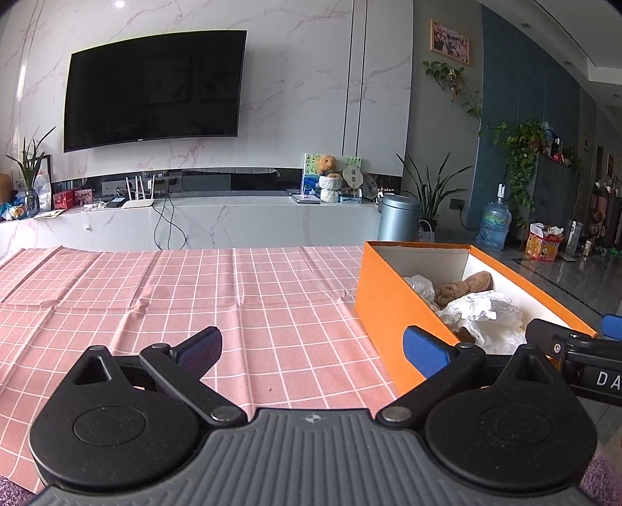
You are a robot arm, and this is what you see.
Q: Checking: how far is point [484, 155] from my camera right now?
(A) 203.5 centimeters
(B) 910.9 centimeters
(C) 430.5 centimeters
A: (A) 203.5 centimeters
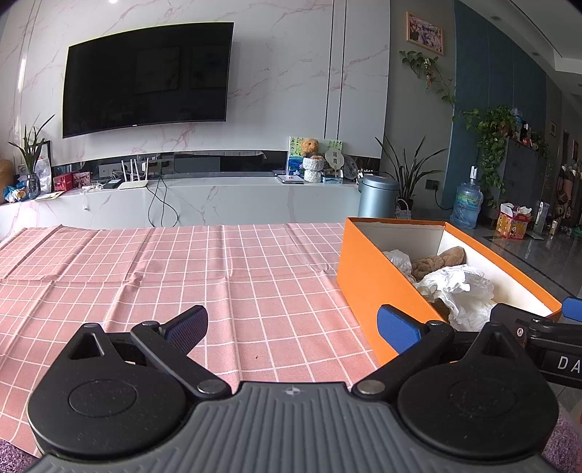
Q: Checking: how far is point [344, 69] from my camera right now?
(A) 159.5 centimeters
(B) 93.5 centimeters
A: (A) 159.5 centimeters
